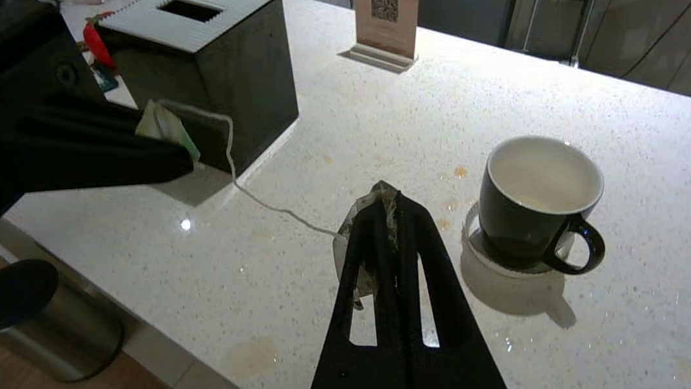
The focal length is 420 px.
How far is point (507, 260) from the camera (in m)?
0.371
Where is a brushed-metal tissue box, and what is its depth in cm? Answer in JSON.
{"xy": [198, 48], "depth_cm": 38.3}
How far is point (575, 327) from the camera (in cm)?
34.5
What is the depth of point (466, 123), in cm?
53.0
